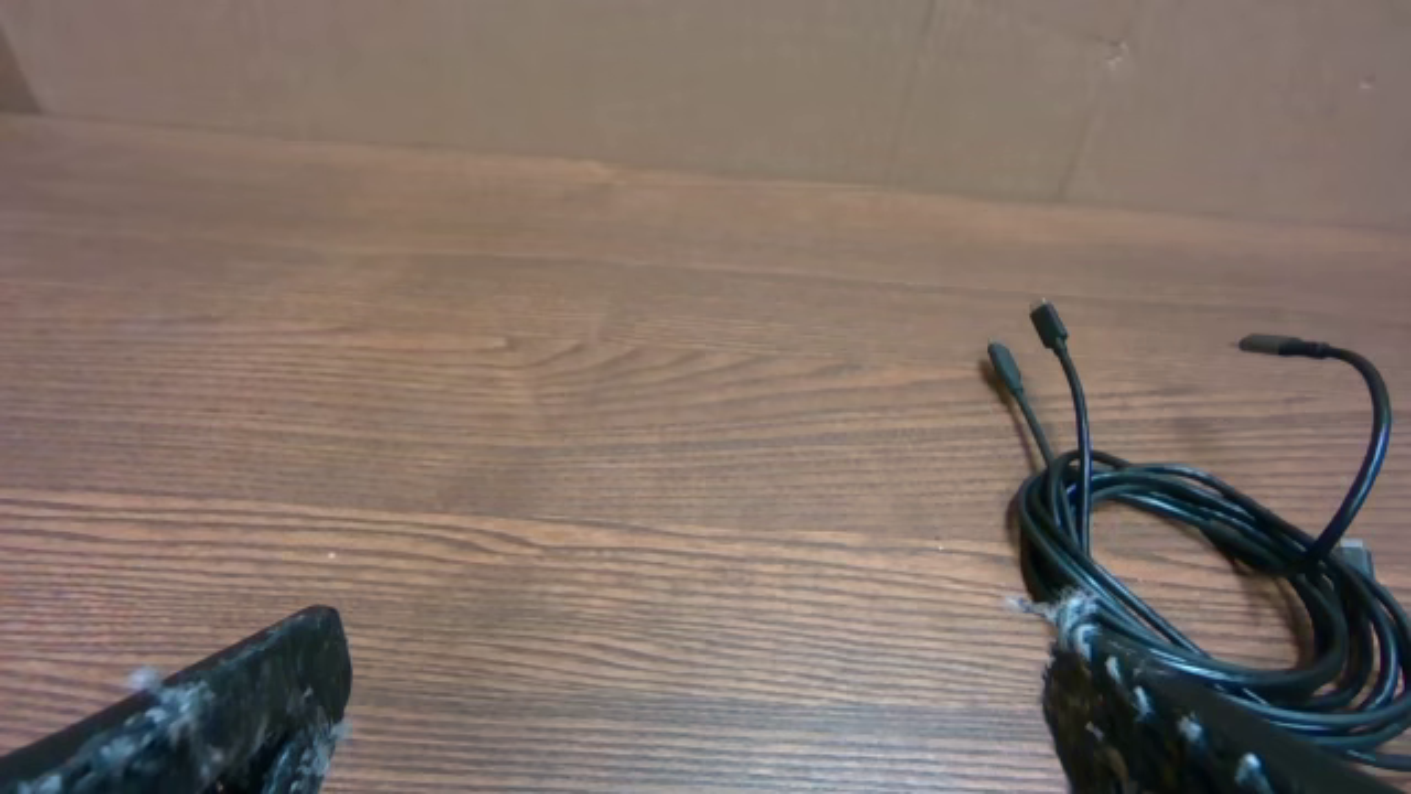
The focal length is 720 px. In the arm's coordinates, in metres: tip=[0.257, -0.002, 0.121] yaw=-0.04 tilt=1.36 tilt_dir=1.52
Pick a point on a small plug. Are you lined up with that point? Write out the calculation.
Small plug: at (1002, 362)
Going straight down, the gripper lands: below the image
Error right in the image ≈ 0.165 m
Error up in the image ≈ 0.256 m
Image right, in the arm's axes = (cos(yaw), sin(yaw)) = (cos(-0.04), sin(-0.04)) = (0.999, -0.040)
Image up, in the arm's axes = (-sin(yaw), cos(yaw)) = (0.040, 0.999)
Move = error right · image right + error up · image up = 0.165 · (0.999, -0.040) + 0.256 · (0.040, 0.999) = (0.175, 0.249) m
New position = tip + move = (0.257, -0.002) + (0.175, 0.249) = (0.432, 0.247) m
Distance to move = √(0.175² + 0.249²) = 0.304 m
Lined up (within 0.02 m)? 0.304 ≥ 0.02, so no
